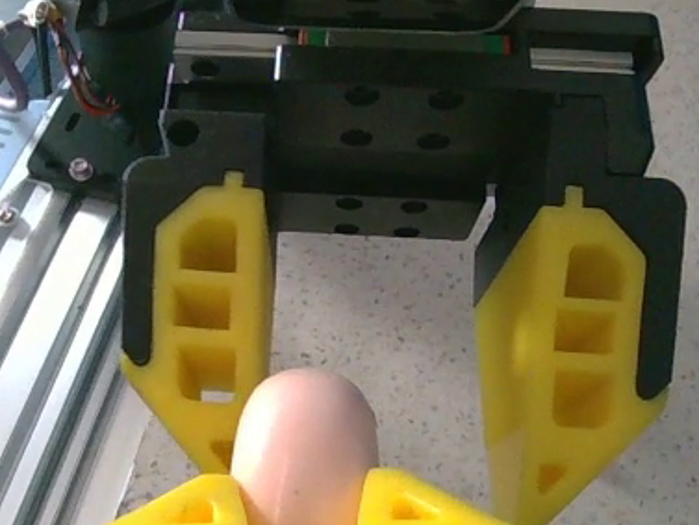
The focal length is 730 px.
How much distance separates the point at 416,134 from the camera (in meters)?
0.151

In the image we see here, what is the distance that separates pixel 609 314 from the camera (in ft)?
0.438

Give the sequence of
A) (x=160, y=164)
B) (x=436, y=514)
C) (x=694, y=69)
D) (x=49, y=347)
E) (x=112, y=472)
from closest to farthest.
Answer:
(x=436, y=514) < (x=160, y=164) < (x=112, y=472) < (x=49, y=347) < (x=694, y=69)

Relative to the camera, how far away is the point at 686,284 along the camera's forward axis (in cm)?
45.1

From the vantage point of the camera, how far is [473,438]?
1.247ft

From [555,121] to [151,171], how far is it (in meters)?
0.075

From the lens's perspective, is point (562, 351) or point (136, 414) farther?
point (136, 414)

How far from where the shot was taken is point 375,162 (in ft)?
0.532

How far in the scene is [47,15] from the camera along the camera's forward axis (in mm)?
396

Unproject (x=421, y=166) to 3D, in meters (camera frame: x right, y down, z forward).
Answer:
(0.016, -0.022, 0.163)

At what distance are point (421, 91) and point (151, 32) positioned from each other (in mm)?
310

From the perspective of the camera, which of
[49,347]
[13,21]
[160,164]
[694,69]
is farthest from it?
[694,69]

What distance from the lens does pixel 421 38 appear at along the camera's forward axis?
0.460ft

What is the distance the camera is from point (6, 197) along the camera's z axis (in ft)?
1.352

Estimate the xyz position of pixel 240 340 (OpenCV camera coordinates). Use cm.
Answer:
(-2.0, 1.4, 13.1)

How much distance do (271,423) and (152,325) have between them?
0.147 ft

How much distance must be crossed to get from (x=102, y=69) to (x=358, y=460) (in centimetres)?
38.4

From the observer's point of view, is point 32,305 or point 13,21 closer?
point 32,305

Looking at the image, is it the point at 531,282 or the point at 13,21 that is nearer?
the point at 531,282

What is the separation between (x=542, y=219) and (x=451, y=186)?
39 millimetres

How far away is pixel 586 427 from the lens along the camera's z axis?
0.133 meters

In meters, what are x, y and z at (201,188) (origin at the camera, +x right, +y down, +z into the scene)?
(-0.027, -0.014, 0.131)

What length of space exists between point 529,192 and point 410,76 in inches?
1.26
